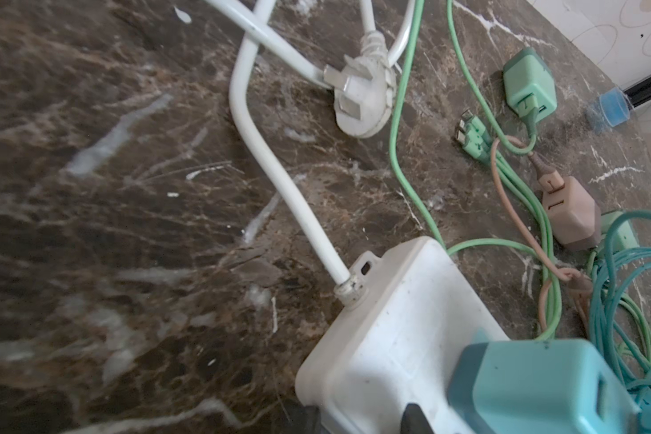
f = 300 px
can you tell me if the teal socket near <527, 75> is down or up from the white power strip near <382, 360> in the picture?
Up
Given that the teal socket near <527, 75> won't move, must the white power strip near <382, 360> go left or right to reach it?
Right
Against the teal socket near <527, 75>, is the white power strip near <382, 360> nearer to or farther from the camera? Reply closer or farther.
Closer
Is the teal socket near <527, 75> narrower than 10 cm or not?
Yep
